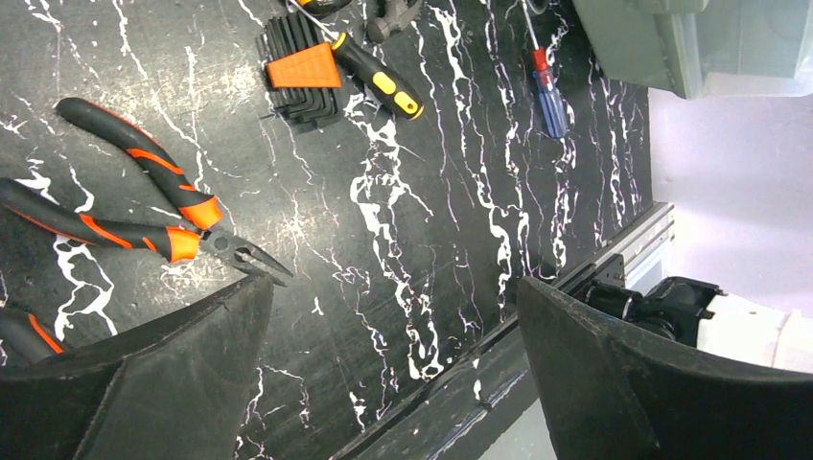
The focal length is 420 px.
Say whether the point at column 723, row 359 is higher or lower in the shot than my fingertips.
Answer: The point at column 723, row 359 is lower in the shot.
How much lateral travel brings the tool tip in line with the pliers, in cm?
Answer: Just about 12.8 cm to the left.
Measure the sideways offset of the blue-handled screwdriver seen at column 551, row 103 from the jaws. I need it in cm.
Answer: Roughly 17.0 cm to the right for the blue-handled screwdriver seen at column 551, row 103.
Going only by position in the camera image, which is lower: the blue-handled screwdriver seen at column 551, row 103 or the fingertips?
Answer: The fingertips are lower in the camera image.
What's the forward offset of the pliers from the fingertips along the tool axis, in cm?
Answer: I'd say 6.7 cm.
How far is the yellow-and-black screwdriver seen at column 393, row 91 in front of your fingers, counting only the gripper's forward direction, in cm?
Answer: The yellow-and-black screwdriver seen at column 393, row 91: 20.0 cm.
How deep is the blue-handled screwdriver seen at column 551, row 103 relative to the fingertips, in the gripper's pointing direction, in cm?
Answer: Roughly 31.9 cm ahead of the tips.
